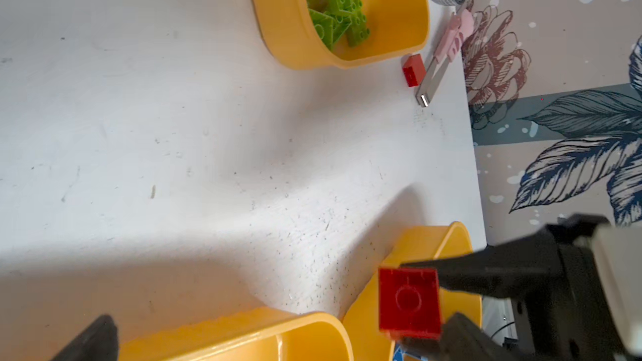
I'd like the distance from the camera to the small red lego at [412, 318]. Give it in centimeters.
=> 17.8 centimeters from the camera.
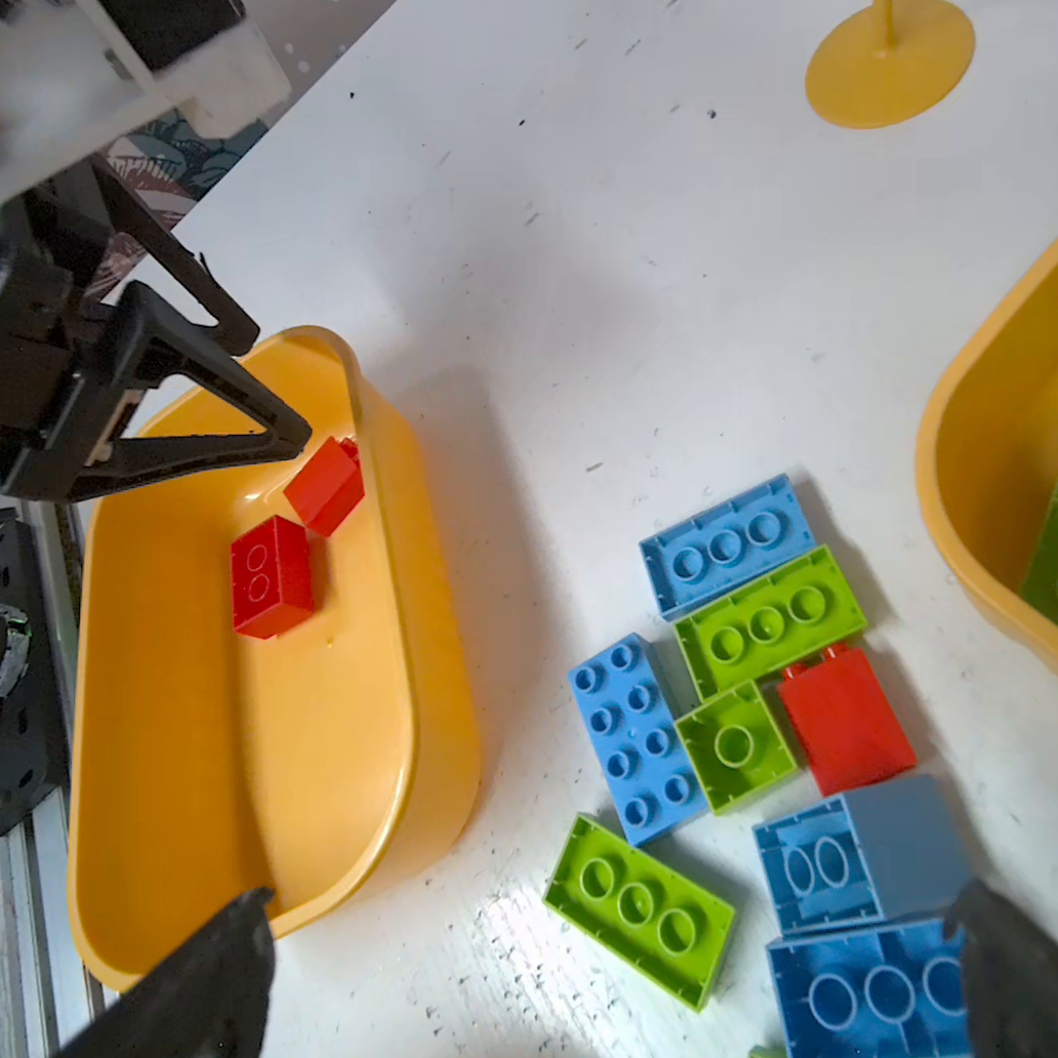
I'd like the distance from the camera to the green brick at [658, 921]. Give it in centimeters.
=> 23.5 centimeters from the camera.
